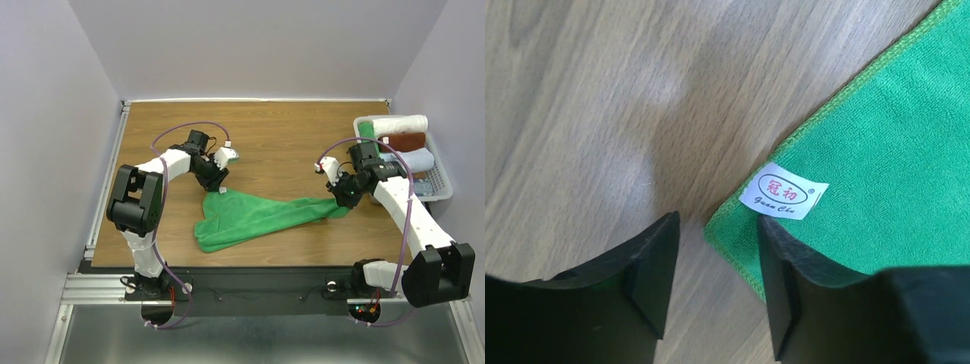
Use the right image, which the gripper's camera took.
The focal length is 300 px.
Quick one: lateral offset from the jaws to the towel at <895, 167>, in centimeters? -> 9.1 to the right
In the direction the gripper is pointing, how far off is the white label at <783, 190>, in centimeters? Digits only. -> 1.0
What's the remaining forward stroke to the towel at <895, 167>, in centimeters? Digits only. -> 2.1
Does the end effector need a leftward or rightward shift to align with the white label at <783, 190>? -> right
